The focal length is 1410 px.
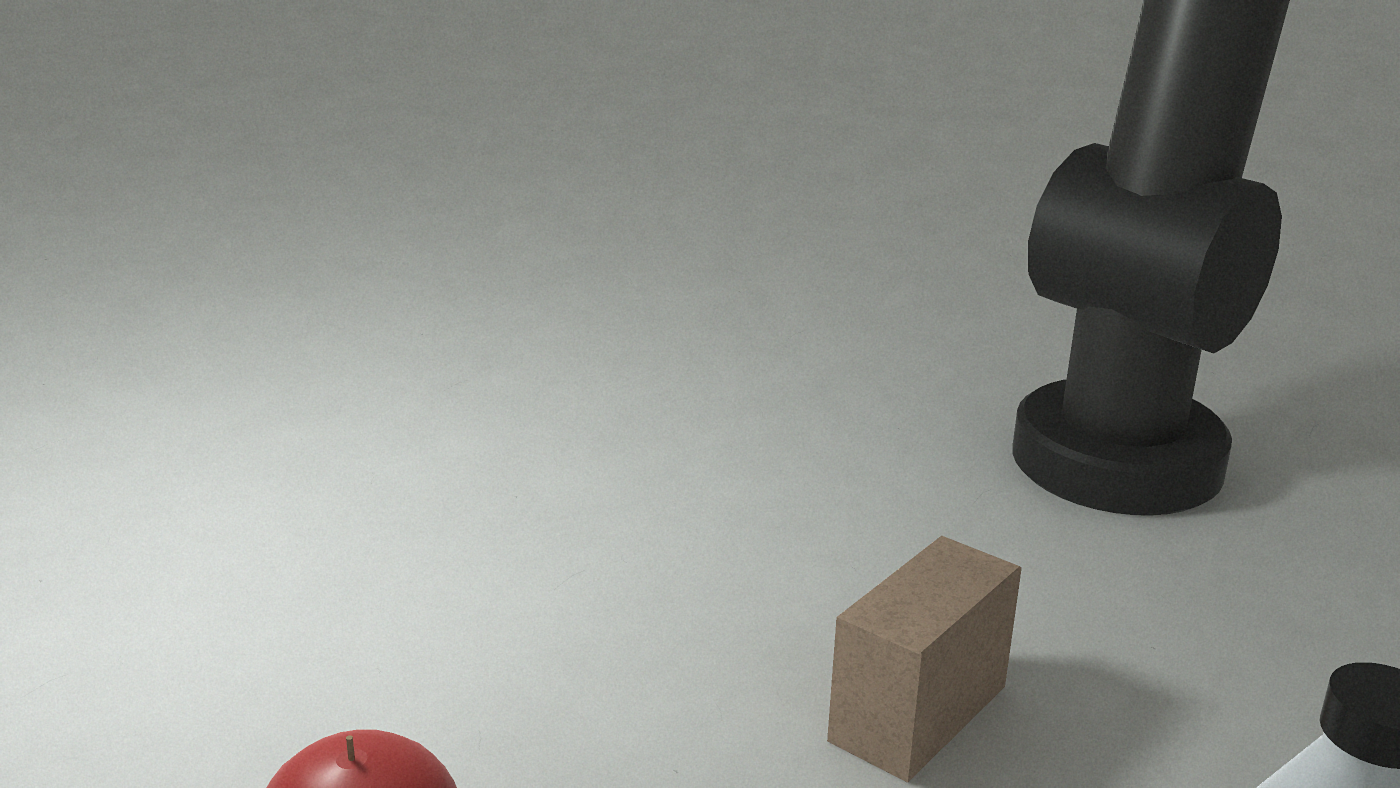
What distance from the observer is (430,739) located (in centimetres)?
66.3

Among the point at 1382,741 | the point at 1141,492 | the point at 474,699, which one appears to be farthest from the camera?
the point at 1141,492

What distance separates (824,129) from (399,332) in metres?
0.732

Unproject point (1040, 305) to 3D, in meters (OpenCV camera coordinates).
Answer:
(0.283, -0.074, 1.173)

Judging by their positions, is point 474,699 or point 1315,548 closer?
point 474,699

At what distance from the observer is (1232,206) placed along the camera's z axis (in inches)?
30.96

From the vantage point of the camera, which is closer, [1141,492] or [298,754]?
[298,754]

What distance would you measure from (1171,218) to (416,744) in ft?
1.667

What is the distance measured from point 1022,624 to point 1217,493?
0.205m

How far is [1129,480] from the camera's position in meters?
0.851

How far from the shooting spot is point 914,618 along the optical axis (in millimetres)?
635

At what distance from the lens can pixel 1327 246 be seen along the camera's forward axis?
52.07 inches

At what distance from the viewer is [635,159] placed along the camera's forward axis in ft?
5.032

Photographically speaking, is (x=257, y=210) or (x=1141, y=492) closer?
(x=1141, y=492)

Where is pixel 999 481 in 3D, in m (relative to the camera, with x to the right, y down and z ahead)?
(0.191, 0.056, 0.900)

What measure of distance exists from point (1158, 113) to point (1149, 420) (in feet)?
0.612

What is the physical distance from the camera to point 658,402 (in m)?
0.993

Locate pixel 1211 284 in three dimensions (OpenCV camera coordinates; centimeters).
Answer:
(29.0, -6.2, 80.1)

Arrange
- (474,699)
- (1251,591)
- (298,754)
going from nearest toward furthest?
(298,754) < (474,699) < (1251,591)

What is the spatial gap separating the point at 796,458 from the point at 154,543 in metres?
0.395

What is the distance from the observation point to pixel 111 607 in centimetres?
75.4

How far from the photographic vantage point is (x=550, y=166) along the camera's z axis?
150.3cm

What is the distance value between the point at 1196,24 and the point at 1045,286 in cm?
17.6
